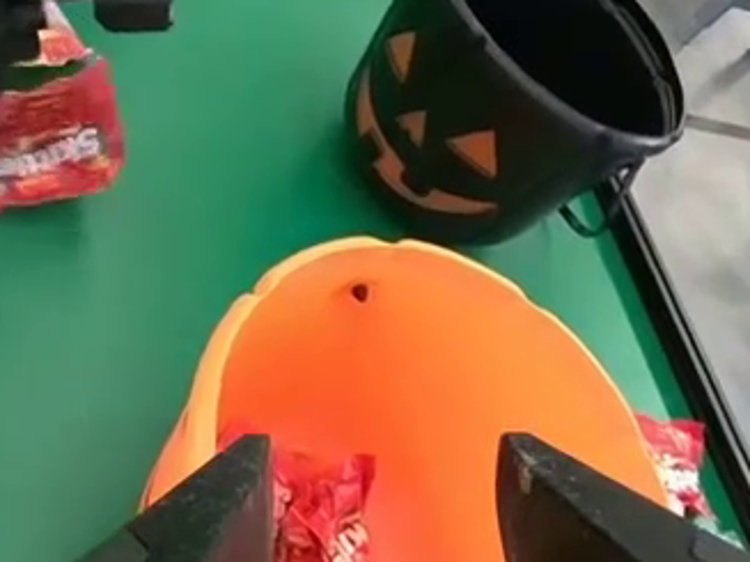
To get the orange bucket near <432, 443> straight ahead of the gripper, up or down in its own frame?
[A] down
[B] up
A
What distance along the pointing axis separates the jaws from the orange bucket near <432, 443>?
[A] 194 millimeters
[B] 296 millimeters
A
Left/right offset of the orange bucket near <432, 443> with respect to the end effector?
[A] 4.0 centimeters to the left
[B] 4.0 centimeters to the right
B
